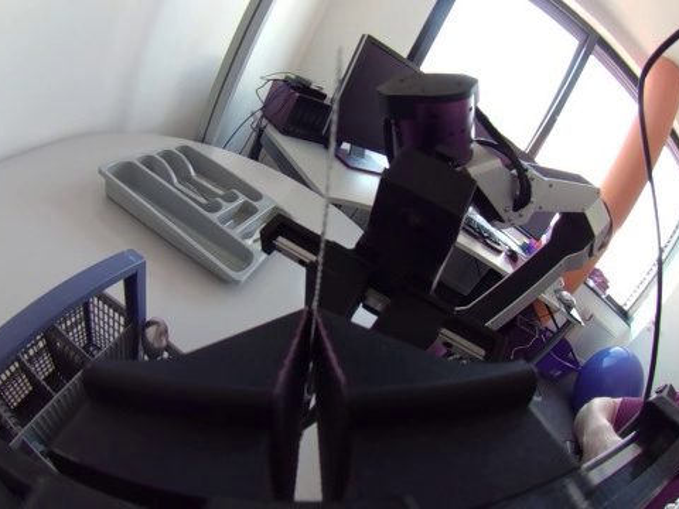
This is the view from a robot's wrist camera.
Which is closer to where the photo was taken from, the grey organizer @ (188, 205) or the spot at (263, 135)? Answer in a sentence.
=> It's the grey organizer @ (188, 205).
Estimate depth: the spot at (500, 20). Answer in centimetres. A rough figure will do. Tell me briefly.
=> Somewhere near 163 centimetres.
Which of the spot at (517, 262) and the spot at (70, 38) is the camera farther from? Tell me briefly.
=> Farther: the spot at (517, 262)
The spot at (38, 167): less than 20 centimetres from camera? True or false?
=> False
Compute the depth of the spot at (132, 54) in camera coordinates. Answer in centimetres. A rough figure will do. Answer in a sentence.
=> I'd say 62 centimetres.
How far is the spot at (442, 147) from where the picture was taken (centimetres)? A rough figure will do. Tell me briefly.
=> Roughly 17 centimetres from the viewpoint.
